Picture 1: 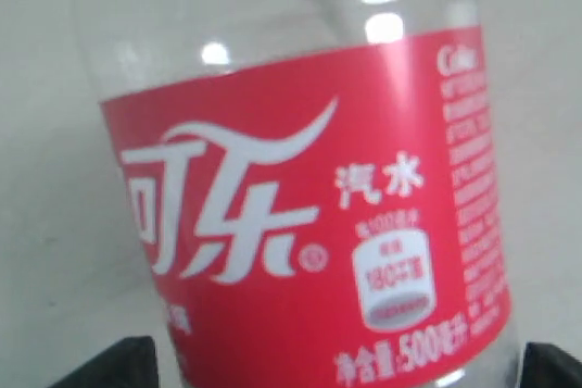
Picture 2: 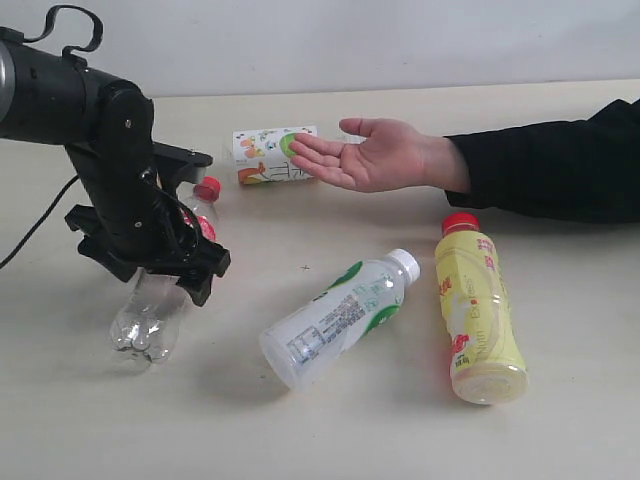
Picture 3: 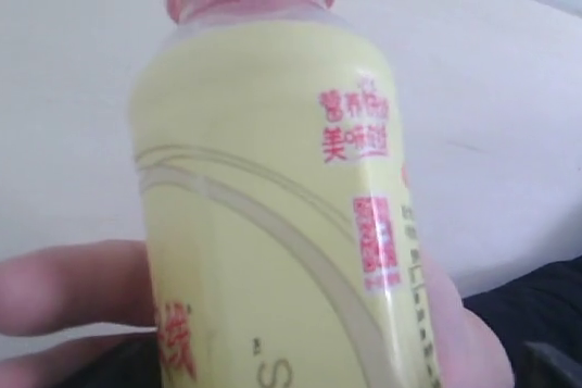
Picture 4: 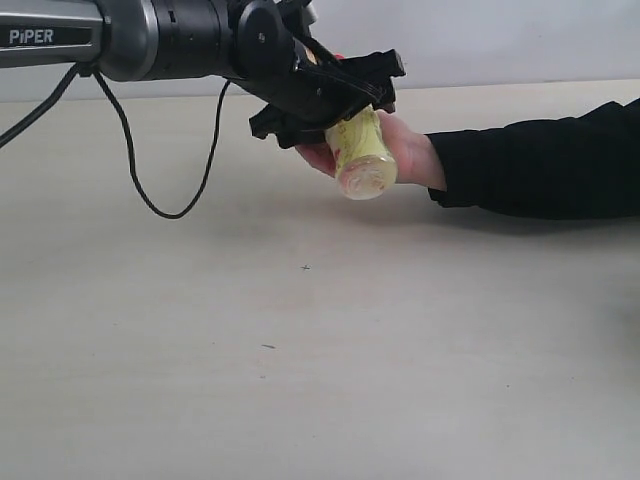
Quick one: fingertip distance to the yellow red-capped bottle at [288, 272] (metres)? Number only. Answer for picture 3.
0.043
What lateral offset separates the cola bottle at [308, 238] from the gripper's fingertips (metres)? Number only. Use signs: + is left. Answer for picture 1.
+0.006
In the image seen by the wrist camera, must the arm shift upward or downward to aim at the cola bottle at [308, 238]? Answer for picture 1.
up
